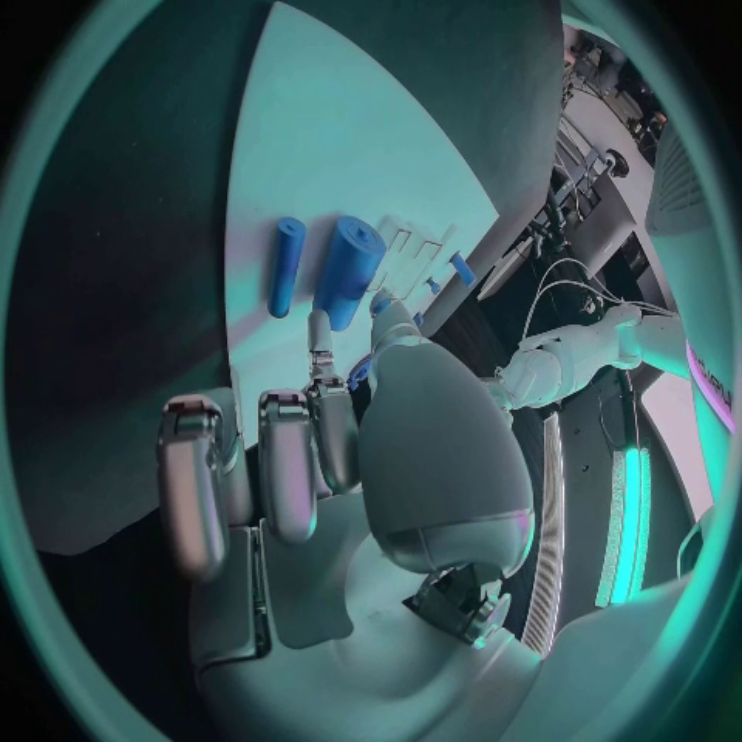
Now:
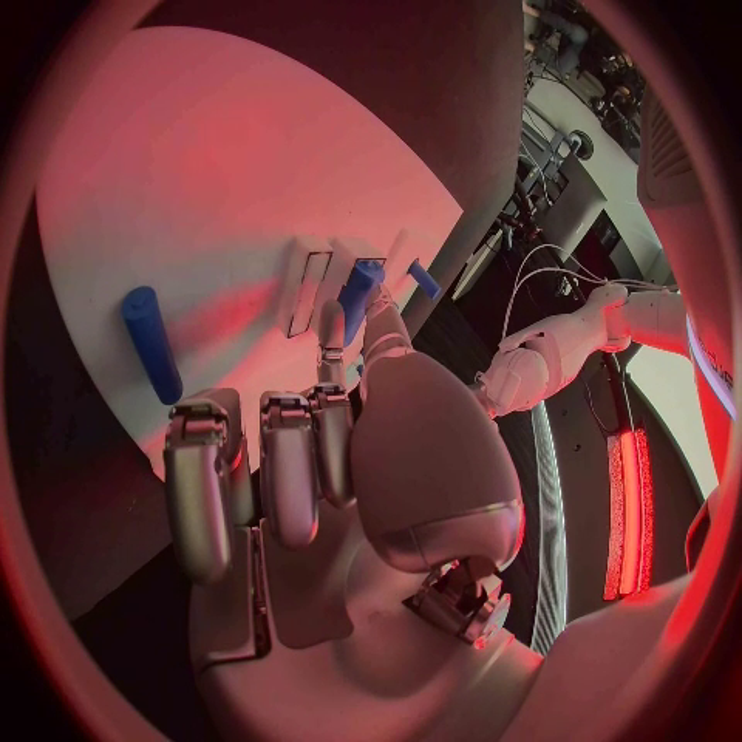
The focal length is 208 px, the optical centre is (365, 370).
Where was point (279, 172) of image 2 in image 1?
[391, 167]
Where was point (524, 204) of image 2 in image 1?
[555, 215]
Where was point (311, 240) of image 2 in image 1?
[398, 219]
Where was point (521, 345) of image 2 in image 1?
[539, 347]
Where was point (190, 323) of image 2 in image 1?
[306, 259]
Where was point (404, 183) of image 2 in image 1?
[460, 188]
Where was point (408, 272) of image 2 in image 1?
[450, 261]
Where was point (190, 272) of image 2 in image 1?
[321, 219]
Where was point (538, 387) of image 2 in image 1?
[551, 386]
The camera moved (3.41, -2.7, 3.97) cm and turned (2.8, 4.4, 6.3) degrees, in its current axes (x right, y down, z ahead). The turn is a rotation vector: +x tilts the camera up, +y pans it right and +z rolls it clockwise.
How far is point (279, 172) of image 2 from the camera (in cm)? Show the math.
Same point in image 1: (391, 167)
Lens distortion: too large to triangulate
Estimated depth ≈ 7.0 cm
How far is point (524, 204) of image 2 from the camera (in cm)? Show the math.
Same point in image 1: (555, 215)
Lens distortion: too large to triangulate
Estimated depth ≈ 52.2 cm
